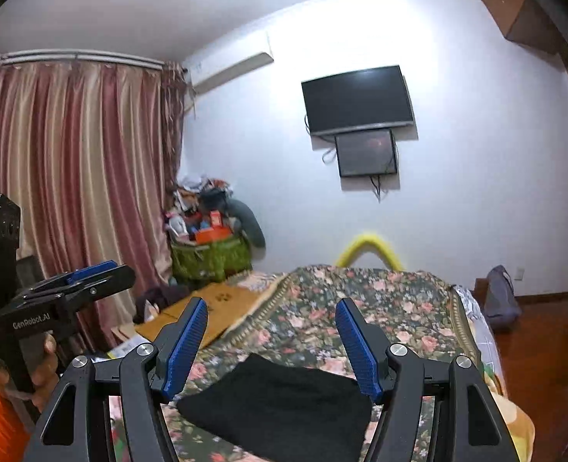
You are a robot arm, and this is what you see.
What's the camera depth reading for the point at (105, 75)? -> 1.28 meters
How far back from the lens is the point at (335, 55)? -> 1.39 meters
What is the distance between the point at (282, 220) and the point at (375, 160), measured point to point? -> 0.86 meters
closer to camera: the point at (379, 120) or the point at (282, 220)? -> the point at (379, 120)
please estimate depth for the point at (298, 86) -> 1.58 meters
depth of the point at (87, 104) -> 1.17 meters
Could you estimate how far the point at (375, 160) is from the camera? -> 1.41 meters
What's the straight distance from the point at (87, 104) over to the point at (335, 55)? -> 1.92 meters
